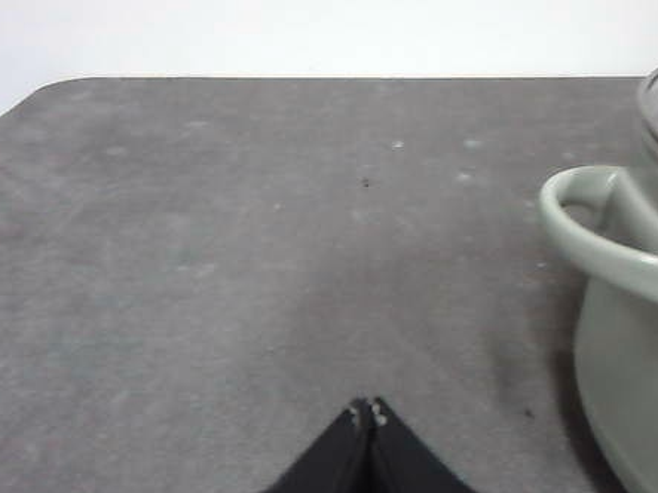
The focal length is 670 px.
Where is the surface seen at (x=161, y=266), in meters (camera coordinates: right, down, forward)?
(-0.102, 0.013, 0.418)

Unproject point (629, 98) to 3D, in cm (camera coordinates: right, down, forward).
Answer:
(30.1, -14.8, 67.3)

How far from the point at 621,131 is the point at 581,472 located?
0.41 metres

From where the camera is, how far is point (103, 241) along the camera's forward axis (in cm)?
44.7

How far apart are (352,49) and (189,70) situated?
7.06 inches

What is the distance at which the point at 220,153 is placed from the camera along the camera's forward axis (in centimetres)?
57.1

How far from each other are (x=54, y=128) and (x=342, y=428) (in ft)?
1.94

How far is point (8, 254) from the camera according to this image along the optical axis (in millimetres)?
437

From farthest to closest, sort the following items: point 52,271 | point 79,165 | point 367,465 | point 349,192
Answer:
point 79,165
point 349,192
point 52,271
point 367,465

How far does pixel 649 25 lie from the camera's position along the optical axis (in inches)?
28.22

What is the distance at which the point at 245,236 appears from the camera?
44.7cm

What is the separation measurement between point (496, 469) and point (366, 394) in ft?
0.23

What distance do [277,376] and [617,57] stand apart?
59.6 centimetres

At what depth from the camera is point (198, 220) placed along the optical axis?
0.47 meters

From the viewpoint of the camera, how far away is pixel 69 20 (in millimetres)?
739

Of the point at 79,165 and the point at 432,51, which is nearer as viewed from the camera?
the point at 79,165

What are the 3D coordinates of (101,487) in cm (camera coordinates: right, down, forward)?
(-9.1, 9.7, 27.3)

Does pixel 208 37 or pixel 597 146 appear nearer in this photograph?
pixel 597 146

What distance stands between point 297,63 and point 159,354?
48.2 cm

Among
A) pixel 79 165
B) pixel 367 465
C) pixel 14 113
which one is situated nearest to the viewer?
pixel 367 465

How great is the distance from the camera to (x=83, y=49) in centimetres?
75.3

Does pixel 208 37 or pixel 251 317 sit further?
pixel 208 37

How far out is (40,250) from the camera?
0.44 m
